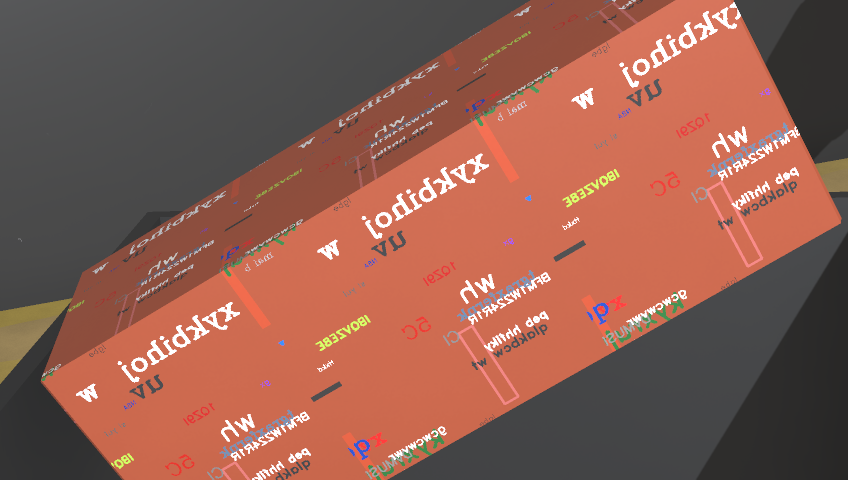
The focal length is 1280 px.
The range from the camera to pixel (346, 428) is 33 centimeters.
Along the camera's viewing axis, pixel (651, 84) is 31 centimeters out.
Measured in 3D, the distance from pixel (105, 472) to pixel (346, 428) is 10 centimeters.
